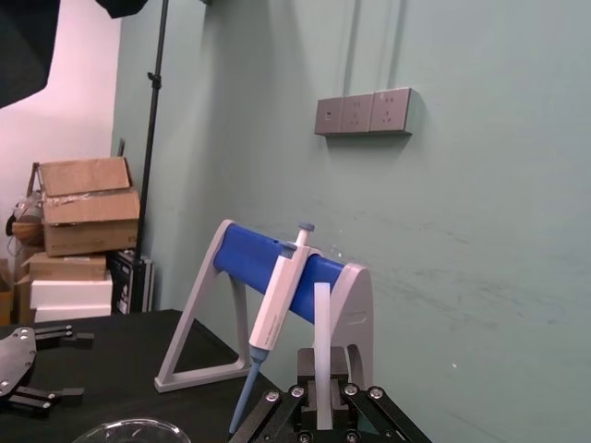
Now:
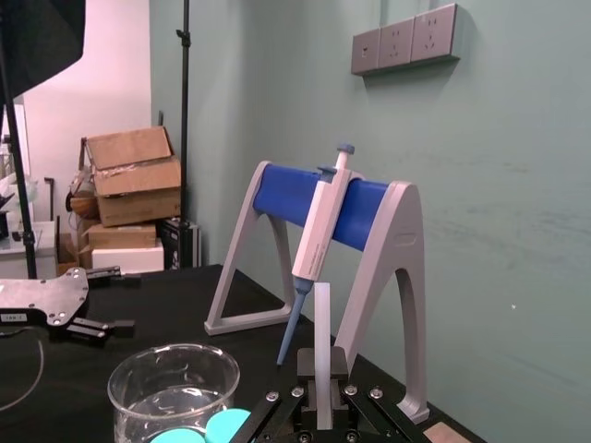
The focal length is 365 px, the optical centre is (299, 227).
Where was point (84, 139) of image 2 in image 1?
[36, 164]
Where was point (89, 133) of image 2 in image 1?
[41, 157]
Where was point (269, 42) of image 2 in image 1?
[238, 92]
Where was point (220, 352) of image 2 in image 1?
[176, 429]
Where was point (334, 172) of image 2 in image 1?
[295, 248]
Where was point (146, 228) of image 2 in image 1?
[95, 260]
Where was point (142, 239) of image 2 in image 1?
[90, 272]
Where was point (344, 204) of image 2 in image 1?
[303, 277]
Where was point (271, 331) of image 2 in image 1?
[224, 388]
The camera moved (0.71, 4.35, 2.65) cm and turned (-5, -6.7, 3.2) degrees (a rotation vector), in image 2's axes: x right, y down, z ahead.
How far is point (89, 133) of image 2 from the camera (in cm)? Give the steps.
In image 1: (41, 157)
Lens distortion: small
Without the rotation = (41, 157) rotated by (5, 6.7, -3.2) degrees = (92, 142)
Parallax in y = 142 - 133 = 9 px, too small to triangulate
Depth by eye ≈ 234.2 cm
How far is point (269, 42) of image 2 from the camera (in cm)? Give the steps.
In image 1: (238, 92)
Lens distortion: small
Without the rotation = (238, 92) rotated by (5, 6.7, -3.2) degrees = (271, 59)
Parallax in y = 59 - 42 = 17 px
Pixels from centre = 59 - 227 = -168 px
Depth = (focal length * move down - pixels from centre * move ahead) / parallax = (365 * 4.35 - (-168) * 2.65) / 17 = (1587.75 - (-445.2)) / 17 = 2032.95 / 17 = 119.6 cm
